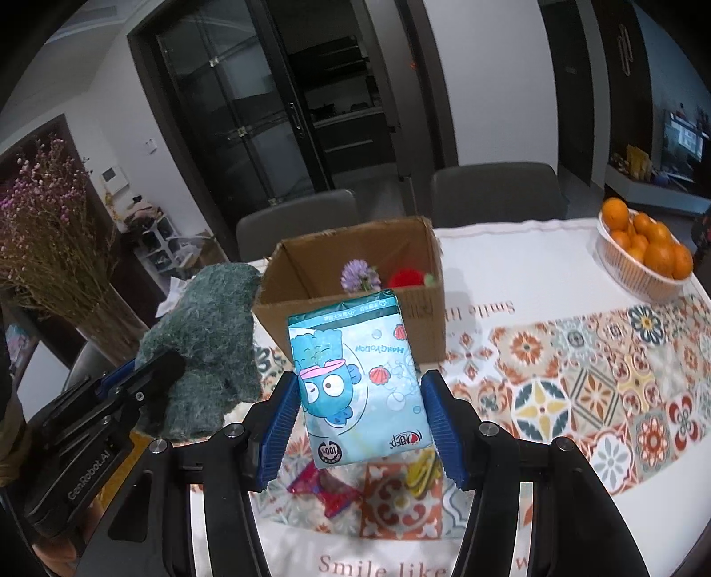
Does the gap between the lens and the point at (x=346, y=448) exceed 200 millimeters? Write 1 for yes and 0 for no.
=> 0
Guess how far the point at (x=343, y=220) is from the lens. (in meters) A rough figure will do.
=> 0.65 meters.
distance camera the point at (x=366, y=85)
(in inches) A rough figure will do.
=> 102 inches.
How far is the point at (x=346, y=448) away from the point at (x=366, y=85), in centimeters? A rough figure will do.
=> 373 centimeters.
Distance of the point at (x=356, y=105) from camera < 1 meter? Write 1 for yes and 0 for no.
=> 0
